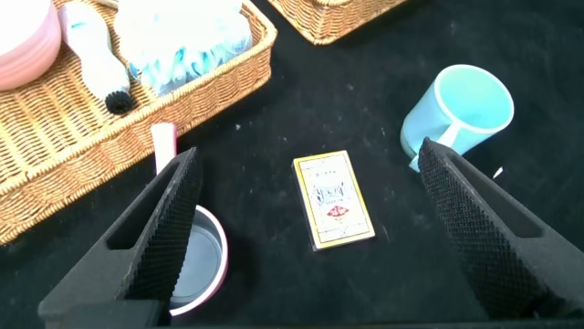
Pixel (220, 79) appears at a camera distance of 308 mm.
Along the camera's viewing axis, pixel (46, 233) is 279 mm out.
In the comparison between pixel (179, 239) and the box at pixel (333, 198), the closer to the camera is pixel (179, 239).
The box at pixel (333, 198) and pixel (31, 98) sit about 352 mm from each other.
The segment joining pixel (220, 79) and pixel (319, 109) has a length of 131 mm.
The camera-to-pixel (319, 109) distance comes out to 374 mm.
